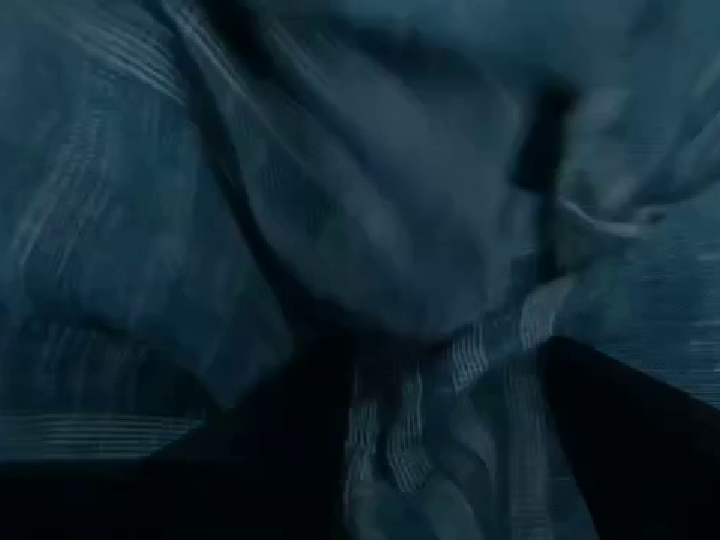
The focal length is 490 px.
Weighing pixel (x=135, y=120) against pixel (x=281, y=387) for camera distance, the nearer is pixel (x=281, y=387).
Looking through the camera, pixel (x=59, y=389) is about 9.8cm away.
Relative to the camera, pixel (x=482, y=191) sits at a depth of 11.0cm.
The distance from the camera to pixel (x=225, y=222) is 10.4cm.
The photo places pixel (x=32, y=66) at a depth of 10.2cm.
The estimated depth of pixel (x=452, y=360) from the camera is 10.4cm.
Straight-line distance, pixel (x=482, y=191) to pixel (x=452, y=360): 3.9cm.
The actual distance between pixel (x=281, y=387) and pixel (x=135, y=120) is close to 6.4cm.
